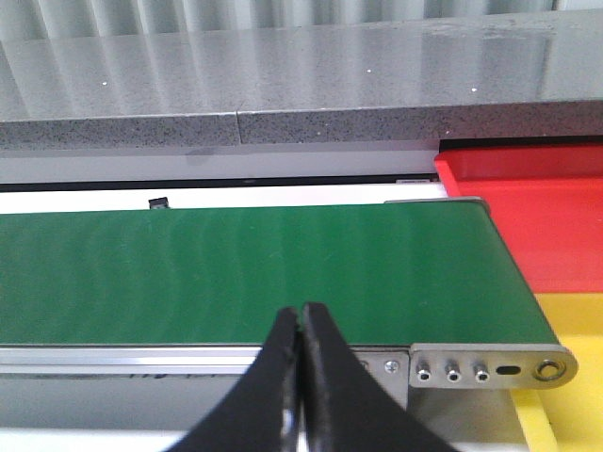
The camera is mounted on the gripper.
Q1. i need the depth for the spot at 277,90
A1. Approximately 58 centimetres.

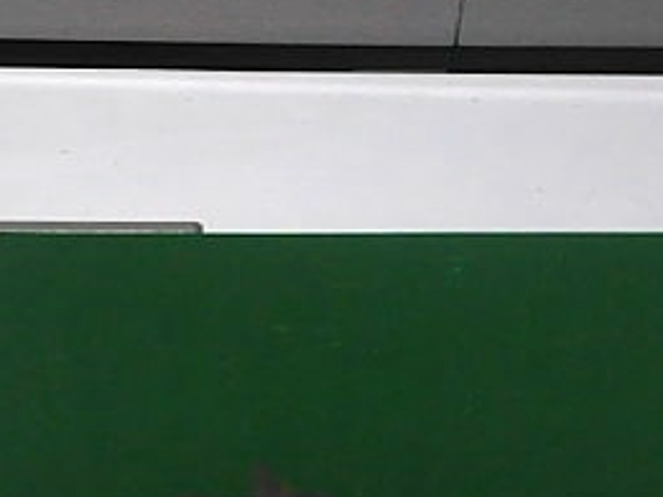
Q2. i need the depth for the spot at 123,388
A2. Approximately 34 centimetres.

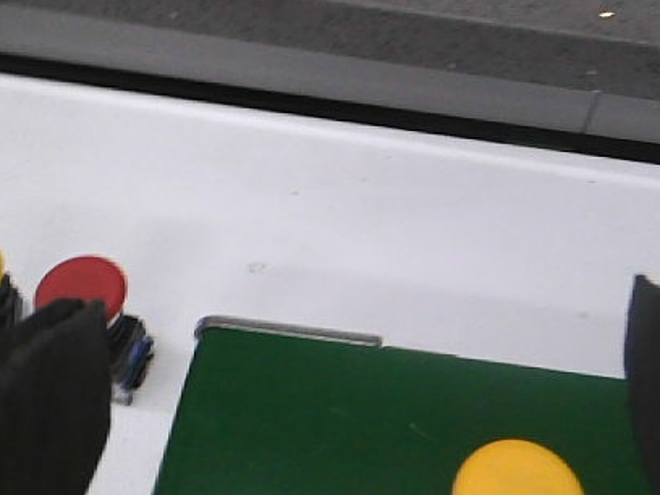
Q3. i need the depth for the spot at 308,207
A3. Approximately 47 centimetres.

